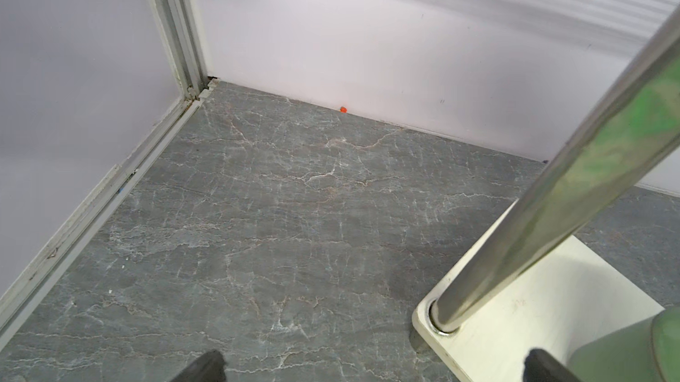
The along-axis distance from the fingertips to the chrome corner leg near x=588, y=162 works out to 4.8 centimetres.
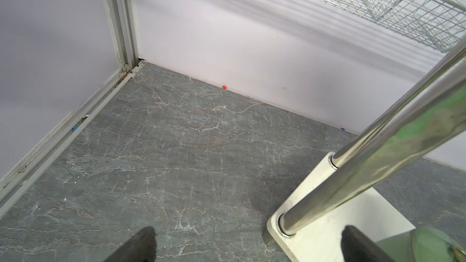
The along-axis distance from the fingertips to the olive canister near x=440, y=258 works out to 4.8 centimetres.
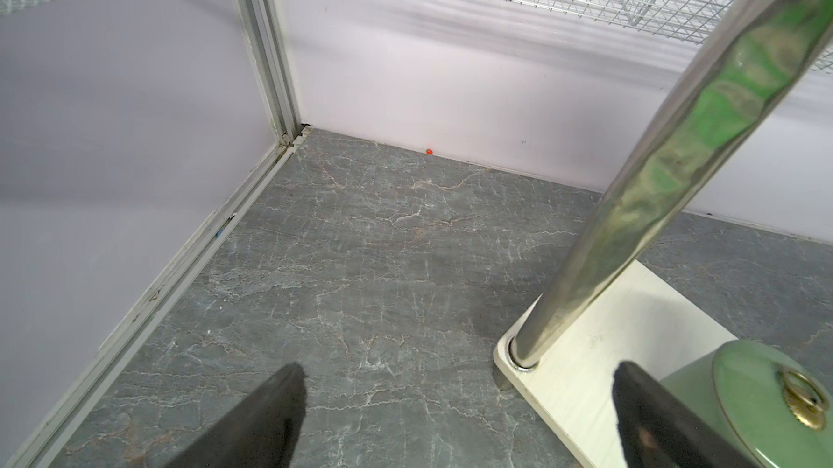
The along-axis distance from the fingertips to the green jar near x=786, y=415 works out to 4.5 centimetres.
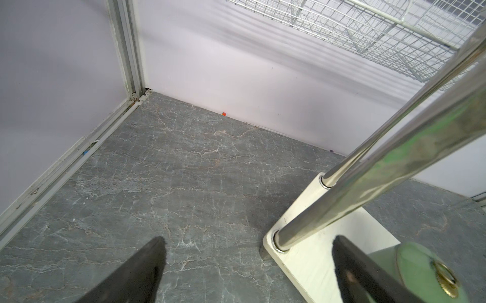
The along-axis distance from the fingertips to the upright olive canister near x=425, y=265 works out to 4.8 centimetres.
